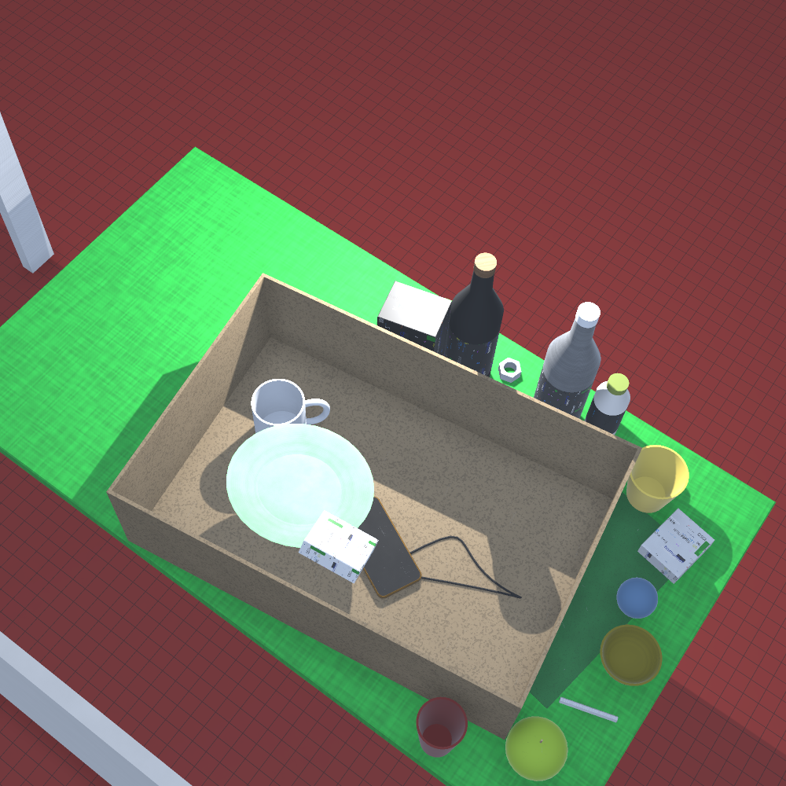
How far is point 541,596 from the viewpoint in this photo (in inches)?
63.73

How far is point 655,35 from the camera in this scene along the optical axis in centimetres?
319.0

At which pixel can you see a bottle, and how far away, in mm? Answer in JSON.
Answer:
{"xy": [475, 319], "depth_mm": 1605}

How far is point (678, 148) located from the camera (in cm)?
298.9

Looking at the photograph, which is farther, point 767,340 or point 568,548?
point 767,340

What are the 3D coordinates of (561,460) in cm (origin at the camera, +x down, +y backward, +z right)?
(10.0, -168.0, 24.9)

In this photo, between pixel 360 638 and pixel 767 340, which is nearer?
pixel 360 638

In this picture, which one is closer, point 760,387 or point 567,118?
point 760,387

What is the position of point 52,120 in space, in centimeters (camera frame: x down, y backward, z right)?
(-70.9, -296.3, -88.7)

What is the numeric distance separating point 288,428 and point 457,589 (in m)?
0.33

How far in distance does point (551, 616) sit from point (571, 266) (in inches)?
53.54

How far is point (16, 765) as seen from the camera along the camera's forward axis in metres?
2.18

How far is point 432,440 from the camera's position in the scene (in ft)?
5.69

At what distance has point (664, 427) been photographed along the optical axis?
2581mm

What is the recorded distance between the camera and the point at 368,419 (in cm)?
174.9

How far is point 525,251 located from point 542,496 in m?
1.23

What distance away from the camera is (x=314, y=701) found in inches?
88.73

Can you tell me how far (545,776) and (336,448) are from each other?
0.52m
